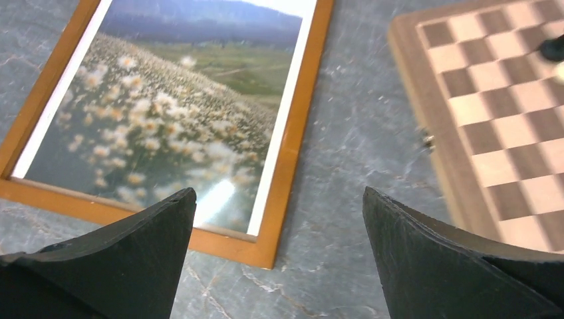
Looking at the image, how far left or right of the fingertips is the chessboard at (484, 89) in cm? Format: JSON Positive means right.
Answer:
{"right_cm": 20.3}
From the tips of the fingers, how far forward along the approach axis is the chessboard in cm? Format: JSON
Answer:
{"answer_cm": 15.2}
